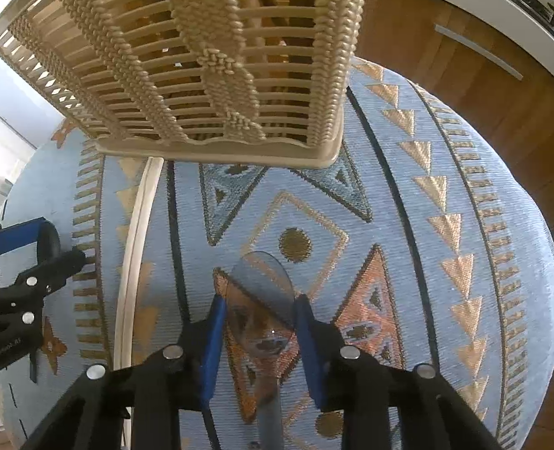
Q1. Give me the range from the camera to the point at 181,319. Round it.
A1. 13 centimetres.

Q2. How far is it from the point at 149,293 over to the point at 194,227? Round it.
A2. 5 centimetres.

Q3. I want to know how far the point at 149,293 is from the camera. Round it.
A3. 13 centimetres.

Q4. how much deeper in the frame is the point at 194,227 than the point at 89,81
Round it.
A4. 6 centimetres.

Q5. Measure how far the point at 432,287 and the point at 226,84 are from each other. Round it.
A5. 15 centimetres.

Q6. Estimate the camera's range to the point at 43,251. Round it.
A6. 12 centimetres.

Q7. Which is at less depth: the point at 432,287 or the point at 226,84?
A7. The point at 226,84.

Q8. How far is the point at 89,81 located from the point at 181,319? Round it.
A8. 14 centimetres.

